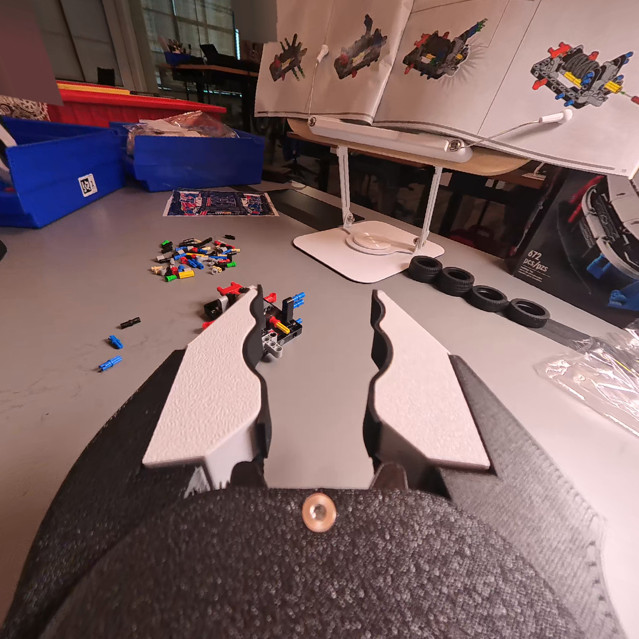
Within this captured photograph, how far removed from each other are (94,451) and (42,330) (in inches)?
10.60

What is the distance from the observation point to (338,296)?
0.339 meters

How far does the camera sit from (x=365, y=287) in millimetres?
364

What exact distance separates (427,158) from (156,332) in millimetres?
345

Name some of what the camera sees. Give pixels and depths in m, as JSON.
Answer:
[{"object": "black pin", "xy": [130, 322], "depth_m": 0.262}, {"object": "part-built chassis", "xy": [279, 325], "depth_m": 0.252}, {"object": "instruction booklet", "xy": [457, 53], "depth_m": 0.273}, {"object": "plastic bag", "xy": [609, 372], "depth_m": 0.262}, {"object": "set box", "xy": [583, 227], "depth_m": 0.346}, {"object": "white stand", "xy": [366, 256], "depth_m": 0.428}]

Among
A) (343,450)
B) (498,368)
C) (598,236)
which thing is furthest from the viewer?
(598,236)

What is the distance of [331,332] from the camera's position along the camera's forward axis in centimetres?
28.4

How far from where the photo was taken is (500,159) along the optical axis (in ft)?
0.933

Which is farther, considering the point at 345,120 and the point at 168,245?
the point at 168,245

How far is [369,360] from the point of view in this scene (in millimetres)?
258

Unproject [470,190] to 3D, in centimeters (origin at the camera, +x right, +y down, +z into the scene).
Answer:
(81.1, -69.0, 149.2)

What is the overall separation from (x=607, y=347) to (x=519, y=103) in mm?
258

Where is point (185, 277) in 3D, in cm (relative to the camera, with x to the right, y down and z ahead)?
(-16.1, -5.1, 33.9)

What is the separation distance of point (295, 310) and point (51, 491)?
22.1 centimetres

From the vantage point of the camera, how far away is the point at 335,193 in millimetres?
2558

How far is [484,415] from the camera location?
2.82 inches

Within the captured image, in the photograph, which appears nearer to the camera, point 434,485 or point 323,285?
point 434,485

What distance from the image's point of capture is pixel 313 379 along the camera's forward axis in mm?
235
